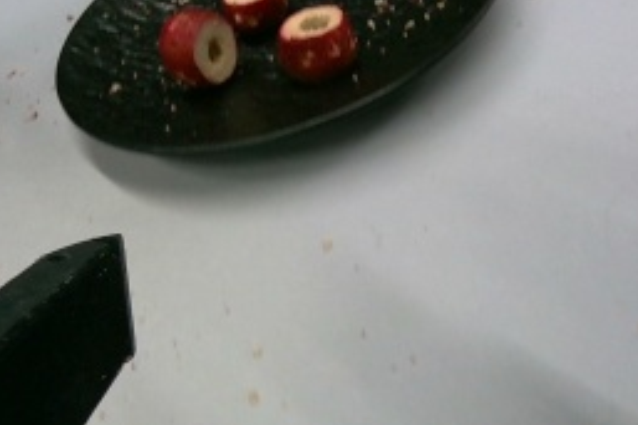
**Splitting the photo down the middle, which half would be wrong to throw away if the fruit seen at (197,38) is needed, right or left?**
left

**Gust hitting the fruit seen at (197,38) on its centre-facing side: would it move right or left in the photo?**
left

